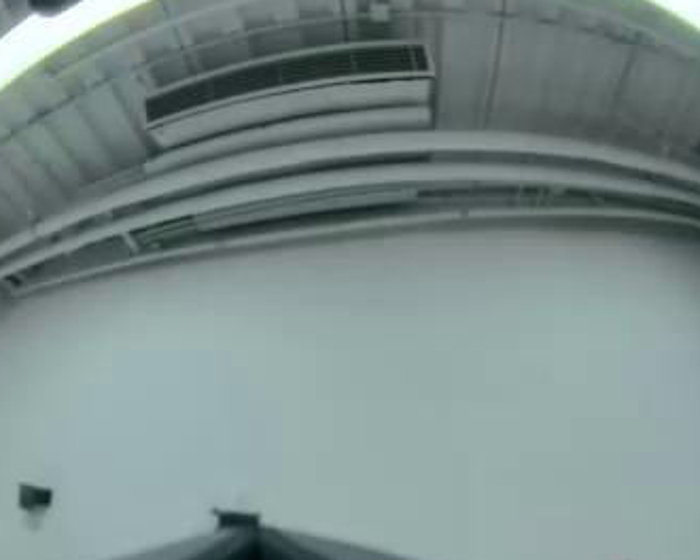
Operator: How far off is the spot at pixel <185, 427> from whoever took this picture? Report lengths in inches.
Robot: 45.7 inches
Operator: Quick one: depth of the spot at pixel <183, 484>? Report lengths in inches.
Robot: 39.2 inches
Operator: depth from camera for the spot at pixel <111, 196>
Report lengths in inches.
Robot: 56.7 inches
